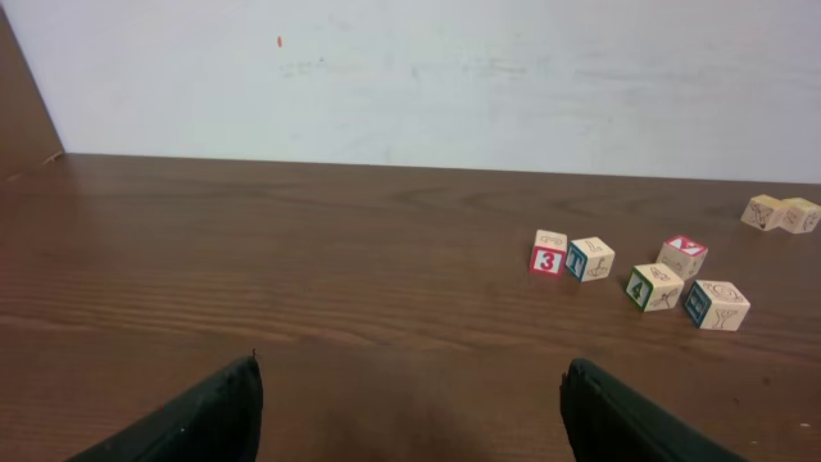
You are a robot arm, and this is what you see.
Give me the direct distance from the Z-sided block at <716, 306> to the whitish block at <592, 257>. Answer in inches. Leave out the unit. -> 3.9
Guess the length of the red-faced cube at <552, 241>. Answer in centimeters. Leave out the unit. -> 4.0
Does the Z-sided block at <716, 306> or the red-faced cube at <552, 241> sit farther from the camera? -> red-faced cube
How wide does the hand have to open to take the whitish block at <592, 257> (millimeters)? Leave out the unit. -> 40
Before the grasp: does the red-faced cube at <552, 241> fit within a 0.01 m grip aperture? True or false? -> false
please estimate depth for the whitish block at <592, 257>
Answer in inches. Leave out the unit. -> 14.8
